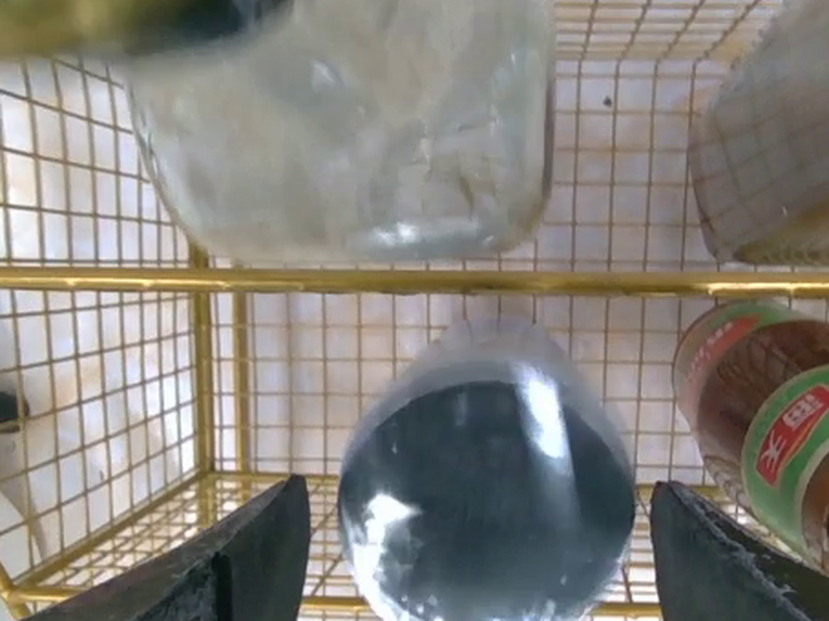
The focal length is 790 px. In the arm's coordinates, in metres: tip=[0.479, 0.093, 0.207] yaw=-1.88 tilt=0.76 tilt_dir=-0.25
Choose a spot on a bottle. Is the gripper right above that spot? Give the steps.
Bottle: at (486, 473)
Spot straight below the gripper: (479, 495)
Error right in the picture ≈ 0.002 m
Error up in the picture ≈ 0.007 m
Picture right, in the arm's axes = (cos(yaw), sin(yaw)) = (cos(-1.88), sin(-1.88)) = (-0.304, -0.953)
Picture up, in the arm's axes = (-sin(yaw), cos(yaw)) = (0.953, -0.304)
Move = error right * picture right + error up * picture up = 0.002 * (-0.304, -0.953) + 0.007 * (0.953, -0.304) = (0.006, -0.004) m
Goal = tip + move = (0.479, 0.093) + (0.006, -0.004) = (0.485, 0.089) m
Distance to move = sqrt(0.006^2 + (-0.004)^2) = 0.007 m
Lined up (within 0.02 m)? 0.007 < 0.02, so yes
